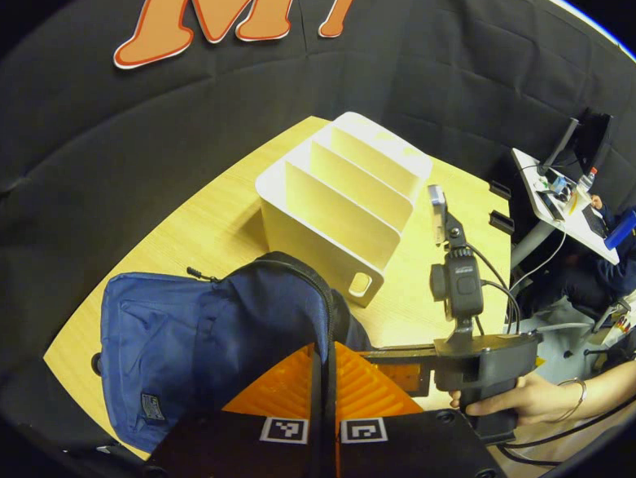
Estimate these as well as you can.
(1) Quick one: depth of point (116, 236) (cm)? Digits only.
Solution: 39.7
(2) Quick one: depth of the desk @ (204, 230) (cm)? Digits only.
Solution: 52.2
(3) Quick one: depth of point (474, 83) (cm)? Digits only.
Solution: 82.1
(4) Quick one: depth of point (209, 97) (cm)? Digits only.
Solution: 40.0
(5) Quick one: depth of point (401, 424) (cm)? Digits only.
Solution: 6.0
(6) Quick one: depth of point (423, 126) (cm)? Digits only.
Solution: 113.1
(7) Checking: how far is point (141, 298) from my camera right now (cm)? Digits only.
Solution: 28.4
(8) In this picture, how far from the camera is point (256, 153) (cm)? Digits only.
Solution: 70.3
